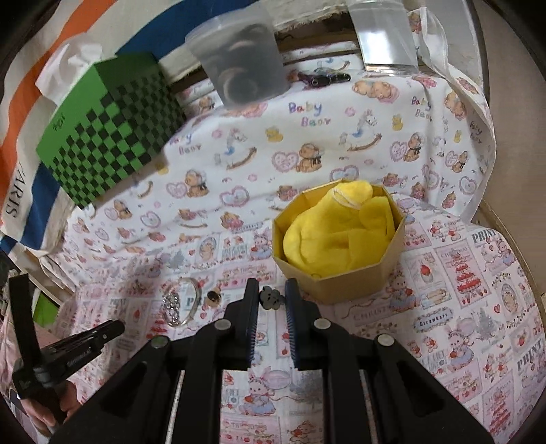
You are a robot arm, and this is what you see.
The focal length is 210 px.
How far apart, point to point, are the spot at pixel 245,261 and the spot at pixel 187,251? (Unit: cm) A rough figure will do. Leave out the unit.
10
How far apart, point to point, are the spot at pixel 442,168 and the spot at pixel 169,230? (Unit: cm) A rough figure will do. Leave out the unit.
38
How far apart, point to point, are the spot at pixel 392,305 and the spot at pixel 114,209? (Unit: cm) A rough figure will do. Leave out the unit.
36
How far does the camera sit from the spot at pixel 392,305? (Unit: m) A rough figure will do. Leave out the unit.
0.15
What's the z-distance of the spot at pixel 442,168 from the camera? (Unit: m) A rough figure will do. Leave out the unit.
0.18
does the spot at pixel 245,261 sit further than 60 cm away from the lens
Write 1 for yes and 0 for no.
0
